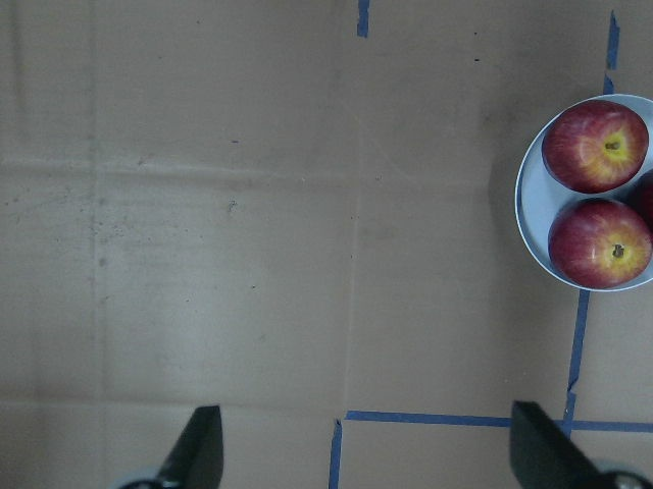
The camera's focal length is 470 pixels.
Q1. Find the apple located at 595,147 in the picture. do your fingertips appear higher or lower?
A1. lower

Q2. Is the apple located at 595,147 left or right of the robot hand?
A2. right

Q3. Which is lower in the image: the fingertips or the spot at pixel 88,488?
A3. the spot at pixel 88,488

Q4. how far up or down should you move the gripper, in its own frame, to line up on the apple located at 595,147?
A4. up by 11 cm

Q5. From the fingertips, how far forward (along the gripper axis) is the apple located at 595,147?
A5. 24 cm

